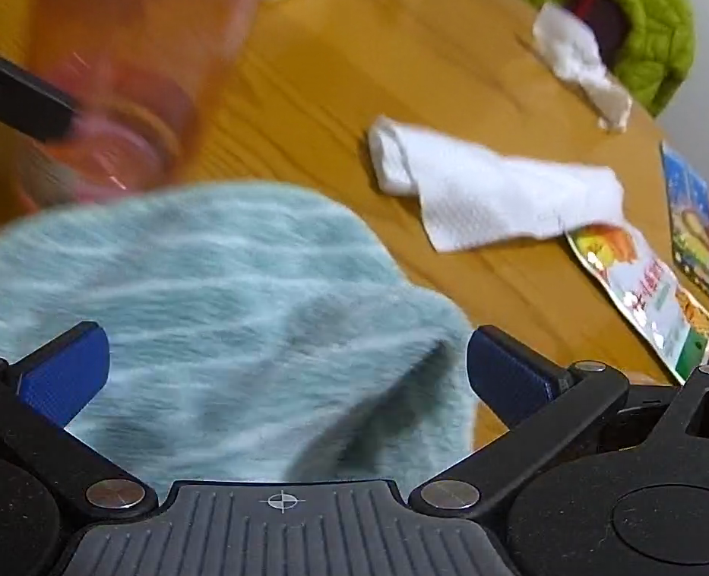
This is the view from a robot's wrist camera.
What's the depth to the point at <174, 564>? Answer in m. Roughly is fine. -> 0.05m
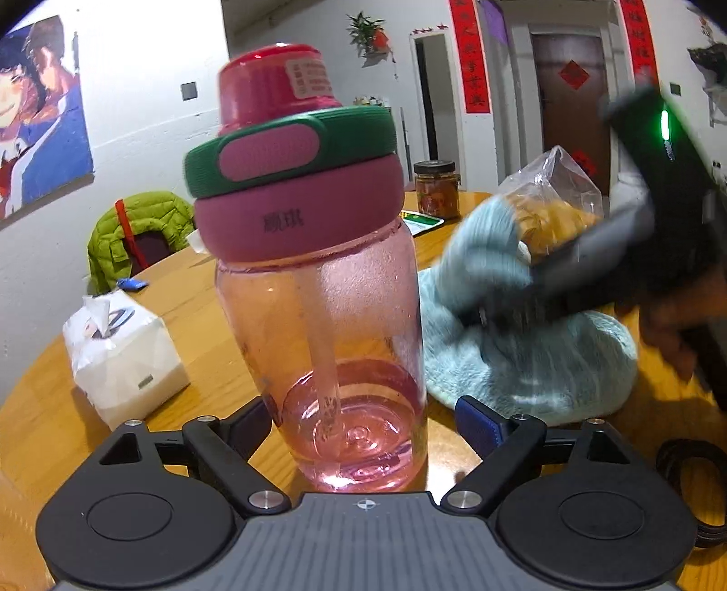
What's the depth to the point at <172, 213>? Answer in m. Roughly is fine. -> 1.45m
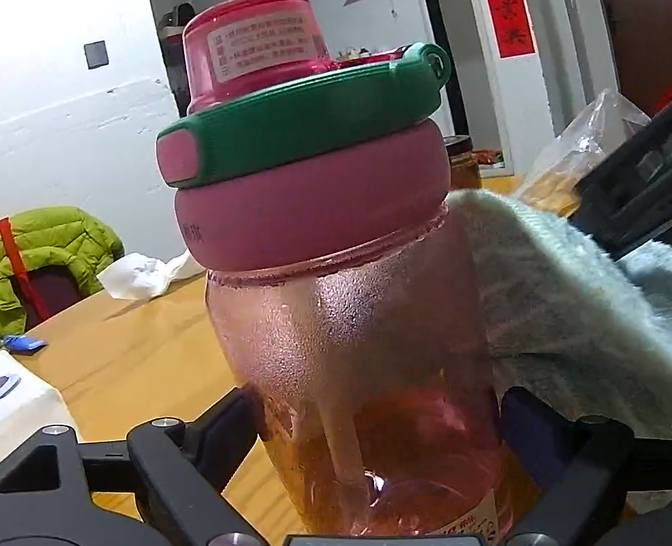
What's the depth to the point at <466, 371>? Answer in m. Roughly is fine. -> 0.12m
